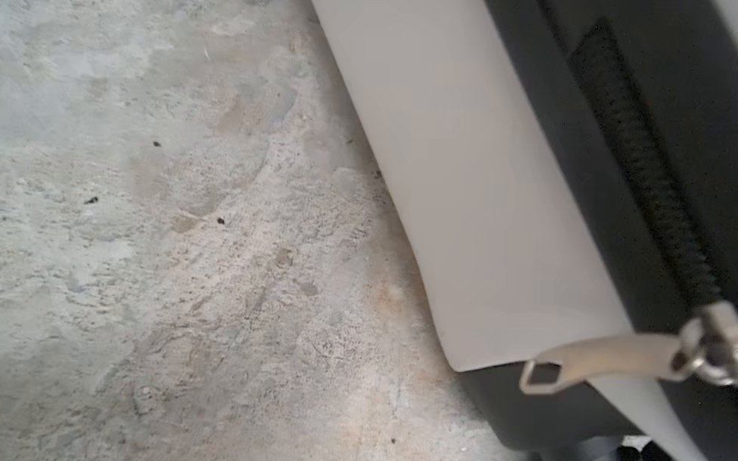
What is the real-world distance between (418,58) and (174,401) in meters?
0.123

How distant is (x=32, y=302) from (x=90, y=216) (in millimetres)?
29

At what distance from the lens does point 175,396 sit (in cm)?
14.6

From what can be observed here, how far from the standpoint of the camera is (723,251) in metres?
0.093

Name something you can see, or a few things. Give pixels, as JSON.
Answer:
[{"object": "black zipper band", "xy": [660, 197]}]

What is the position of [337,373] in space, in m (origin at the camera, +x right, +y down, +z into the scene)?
(-0.011, 0.047, 0.172)

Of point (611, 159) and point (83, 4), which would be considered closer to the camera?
point (611, 159)

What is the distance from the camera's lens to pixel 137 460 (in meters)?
0.135

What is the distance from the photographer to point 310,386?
16.6 centimetres

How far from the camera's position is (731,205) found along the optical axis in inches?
3.56

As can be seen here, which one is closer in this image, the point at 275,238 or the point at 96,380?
the point at 96,380

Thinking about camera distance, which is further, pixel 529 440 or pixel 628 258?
pixel 529 440

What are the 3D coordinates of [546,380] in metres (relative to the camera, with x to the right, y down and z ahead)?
(0.046, 0.037, 0.133)

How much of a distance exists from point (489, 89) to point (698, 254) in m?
0.062

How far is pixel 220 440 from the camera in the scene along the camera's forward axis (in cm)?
14.7

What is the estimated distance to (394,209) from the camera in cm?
20.7

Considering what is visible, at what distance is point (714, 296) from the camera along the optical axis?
0.314 feet

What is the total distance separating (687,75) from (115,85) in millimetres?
162
